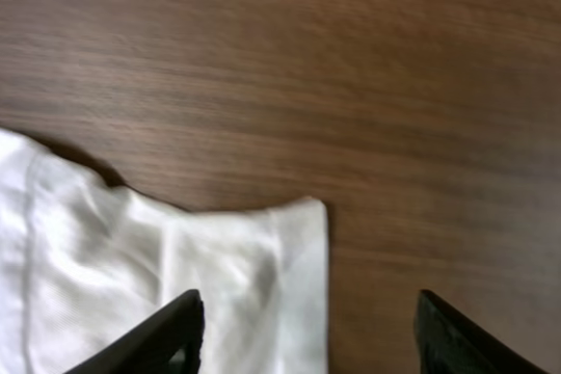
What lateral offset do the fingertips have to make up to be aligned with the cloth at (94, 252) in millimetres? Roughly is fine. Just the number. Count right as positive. -94
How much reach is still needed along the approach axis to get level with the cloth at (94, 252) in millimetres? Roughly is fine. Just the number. 47
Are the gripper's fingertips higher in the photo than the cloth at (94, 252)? no
